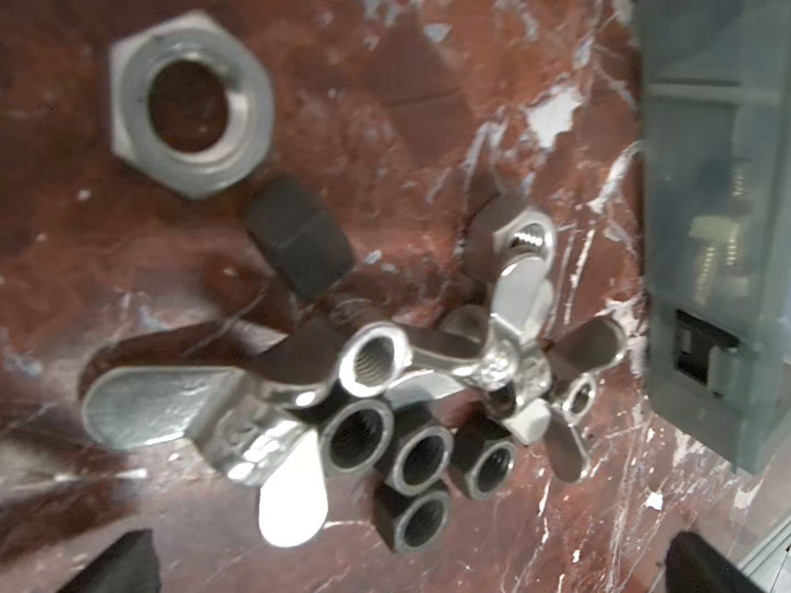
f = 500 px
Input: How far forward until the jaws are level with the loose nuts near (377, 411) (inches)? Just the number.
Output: 1.3
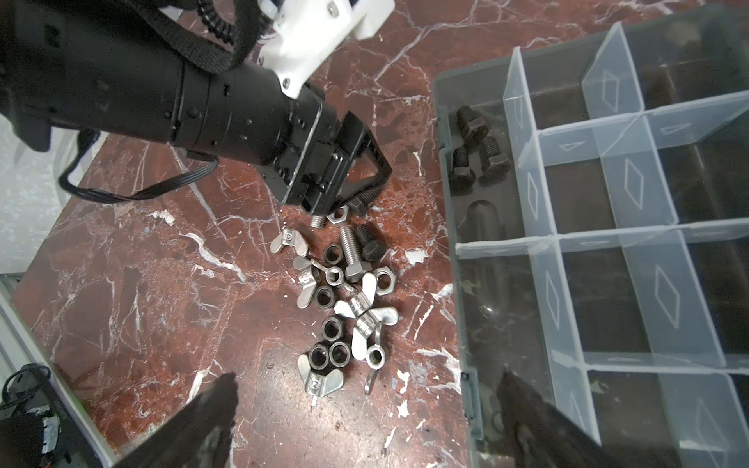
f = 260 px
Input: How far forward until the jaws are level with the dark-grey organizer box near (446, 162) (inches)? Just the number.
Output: 6.0
